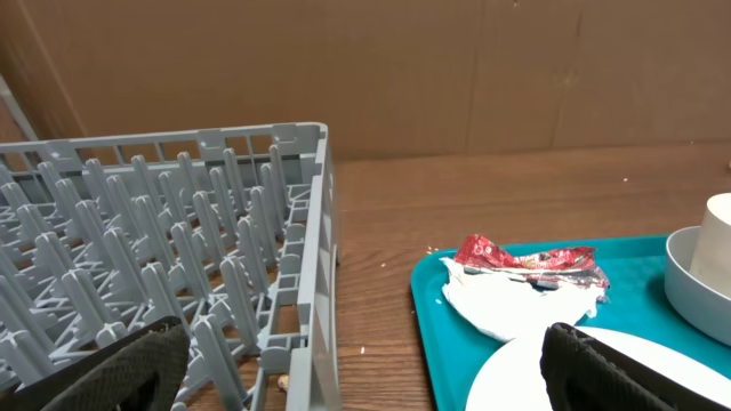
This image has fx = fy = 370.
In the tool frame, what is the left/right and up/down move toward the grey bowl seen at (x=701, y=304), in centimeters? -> Right by 24.9 cm / down by 11.3 cm.
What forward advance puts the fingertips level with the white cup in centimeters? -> About 15.8 cm.
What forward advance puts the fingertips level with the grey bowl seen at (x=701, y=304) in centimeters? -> About 14.3 cm.
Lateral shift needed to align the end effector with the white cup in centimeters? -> Right by 25.7 cm.
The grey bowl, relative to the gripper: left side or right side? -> Right.
